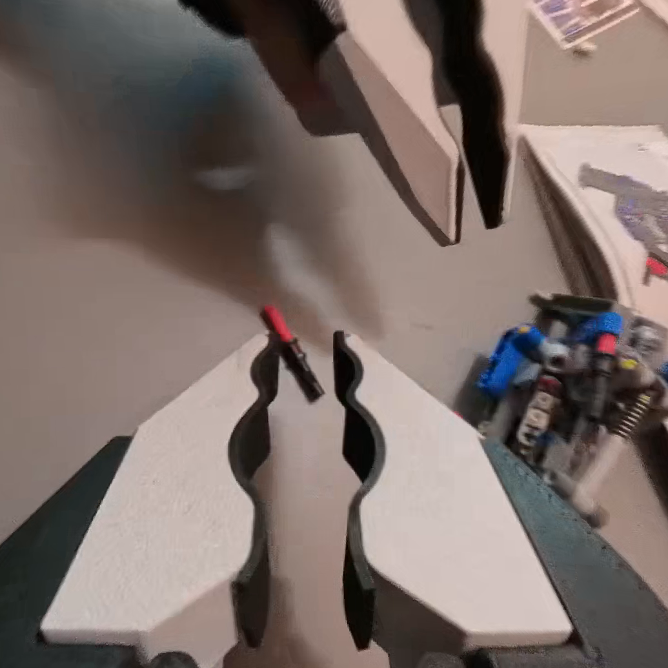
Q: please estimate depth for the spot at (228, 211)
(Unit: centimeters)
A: ~21.5 centimeters.
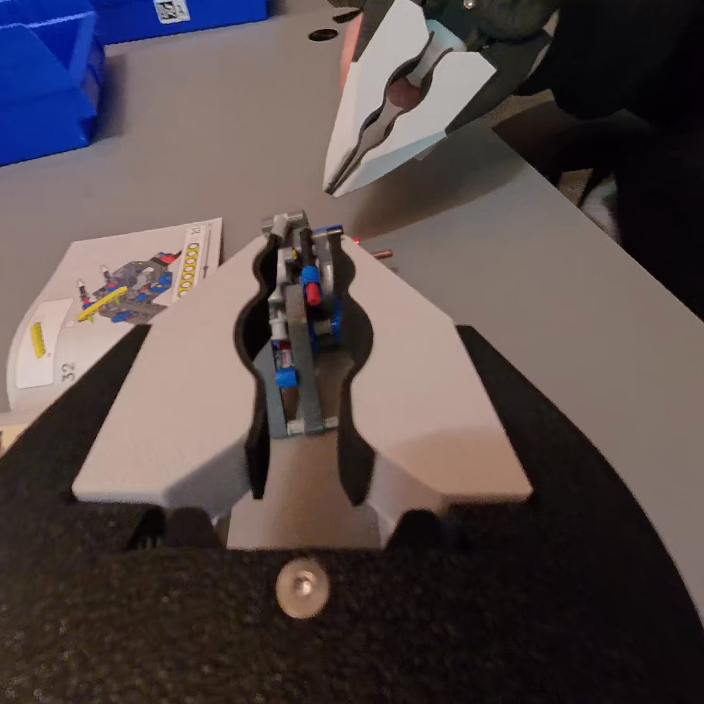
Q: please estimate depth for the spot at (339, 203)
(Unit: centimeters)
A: ~28.9 centimeters.
